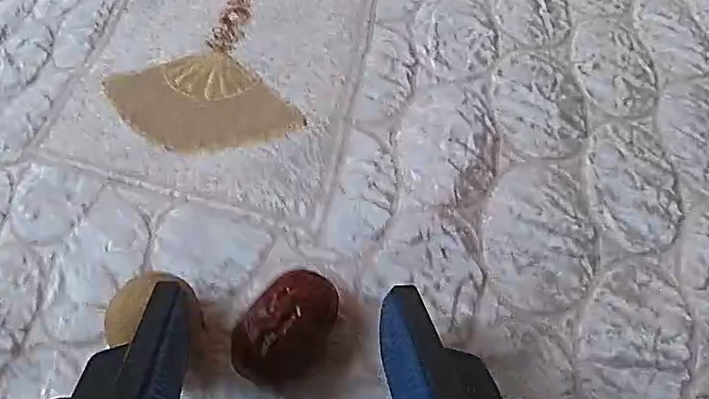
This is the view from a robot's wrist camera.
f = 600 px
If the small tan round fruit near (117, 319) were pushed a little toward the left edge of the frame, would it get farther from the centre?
yes
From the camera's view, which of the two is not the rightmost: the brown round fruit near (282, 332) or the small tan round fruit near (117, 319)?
the small tan round fruit
